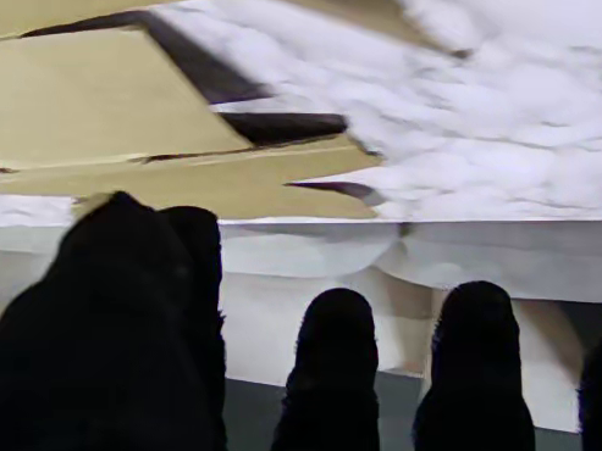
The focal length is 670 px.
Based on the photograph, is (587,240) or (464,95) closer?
(464,95)

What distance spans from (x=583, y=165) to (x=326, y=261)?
1.642ft

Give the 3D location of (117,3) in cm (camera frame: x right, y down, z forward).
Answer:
(-6.8, -8.3, 24.3)

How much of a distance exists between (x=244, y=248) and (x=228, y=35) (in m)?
0.651

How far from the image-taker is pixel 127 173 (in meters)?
0.471

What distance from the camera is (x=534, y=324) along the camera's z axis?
2.540 ft

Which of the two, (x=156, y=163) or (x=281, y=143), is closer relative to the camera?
(x=281, y=143)

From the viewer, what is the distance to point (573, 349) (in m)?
0.757

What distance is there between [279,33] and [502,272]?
1.966 feet

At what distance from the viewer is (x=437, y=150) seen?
38.5cm

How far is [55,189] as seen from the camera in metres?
0.542

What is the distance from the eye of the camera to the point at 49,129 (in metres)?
0.397

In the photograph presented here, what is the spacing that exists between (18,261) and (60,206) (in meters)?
0.440

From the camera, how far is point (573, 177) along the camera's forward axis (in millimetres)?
418

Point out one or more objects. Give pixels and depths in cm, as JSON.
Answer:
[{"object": "cardboard", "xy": [6, 105], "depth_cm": 36.1}]

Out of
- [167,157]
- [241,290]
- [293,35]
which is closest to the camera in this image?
[293,35]

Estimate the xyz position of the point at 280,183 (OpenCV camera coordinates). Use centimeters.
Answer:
(-1.4, -3.0, 46.8)

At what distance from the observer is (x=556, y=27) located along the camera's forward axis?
23.8 cm
